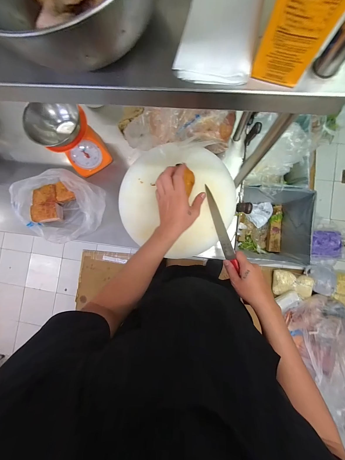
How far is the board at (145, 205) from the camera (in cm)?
56.7
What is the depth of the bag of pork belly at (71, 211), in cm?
67.7
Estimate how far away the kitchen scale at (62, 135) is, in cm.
62.3
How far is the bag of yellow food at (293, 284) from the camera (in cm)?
133.5
